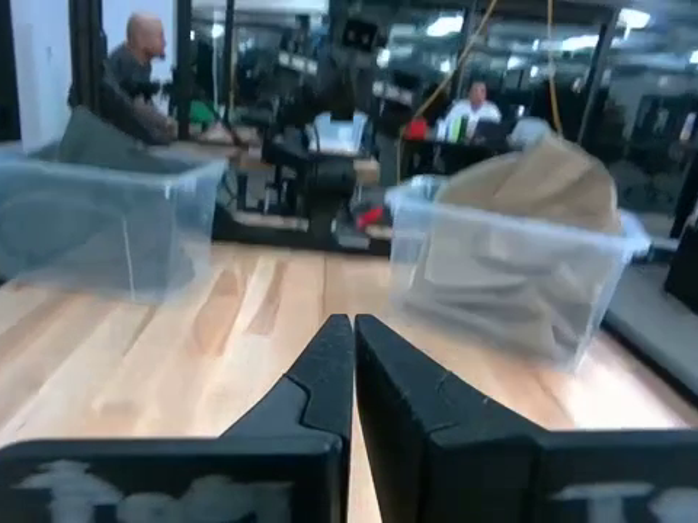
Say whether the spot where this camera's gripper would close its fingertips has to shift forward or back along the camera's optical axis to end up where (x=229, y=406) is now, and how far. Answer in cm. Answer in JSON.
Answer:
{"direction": "forward", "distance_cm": 26.9}

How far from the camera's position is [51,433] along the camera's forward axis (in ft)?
1.045

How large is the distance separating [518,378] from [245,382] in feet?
0.882

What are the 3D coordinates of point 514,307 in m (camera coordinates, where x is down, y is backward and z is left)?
(0.048, -0.507, -0.171)

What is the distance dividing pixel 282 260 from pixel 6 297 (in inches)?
14.03

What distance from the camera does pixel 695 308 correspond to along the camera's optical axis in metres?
3.253

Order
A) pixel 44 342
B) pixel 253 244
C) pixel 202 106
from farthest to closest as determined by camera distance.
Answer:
pixel 202 106, pixel 253 244, pixel 44 342

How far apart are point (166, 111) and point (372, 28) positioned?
1665 mm

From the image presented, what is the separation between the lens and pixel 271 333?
50.0cm

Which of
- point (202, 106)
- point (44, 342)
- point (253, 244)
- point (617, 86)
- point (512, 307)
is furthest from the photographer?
point (617, 86)

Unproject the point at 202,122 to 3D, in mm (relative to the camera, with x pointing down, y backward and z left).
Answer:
(-610, -2026, 643)

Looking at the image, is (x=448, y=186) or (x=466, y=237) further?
(x=448, y=186)

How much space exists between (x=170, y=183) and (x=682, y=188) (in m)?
5.194

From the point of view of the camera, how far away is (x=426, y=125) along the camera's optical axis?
182.35 inches

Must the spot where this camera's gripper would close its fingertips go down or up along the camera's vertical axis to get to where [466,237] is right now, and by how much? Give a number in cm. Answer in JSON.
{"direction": "up", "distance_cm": 4.3}

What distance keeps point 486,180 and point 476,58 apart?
4580 millimetres

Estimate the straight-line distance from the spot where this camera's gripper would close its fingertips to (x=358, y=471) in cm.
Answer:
25.8

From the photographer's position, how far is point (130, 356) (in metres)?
0.422

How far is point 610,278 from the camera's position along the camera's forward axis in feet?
1.507

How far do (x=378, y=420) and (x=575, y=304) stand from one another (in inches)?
18.06

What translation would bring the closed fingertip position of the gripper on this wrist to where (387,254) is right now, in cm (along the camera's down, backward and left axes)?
(-2.9, -66.2, -5.8)

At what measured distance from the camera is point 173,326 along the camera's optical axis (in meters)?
0.485

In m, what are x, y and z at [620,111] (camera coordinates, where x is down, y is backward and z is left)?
(-1.385, -4.491, -2.482)

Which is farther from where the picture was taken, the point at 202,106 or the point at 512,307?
the point at 202,106

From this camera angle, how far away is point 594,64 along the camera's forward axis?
4.416 meters

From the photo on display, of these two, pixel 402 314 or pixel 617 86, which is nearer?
pixel 402 314

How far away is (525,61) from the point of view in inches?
178.78
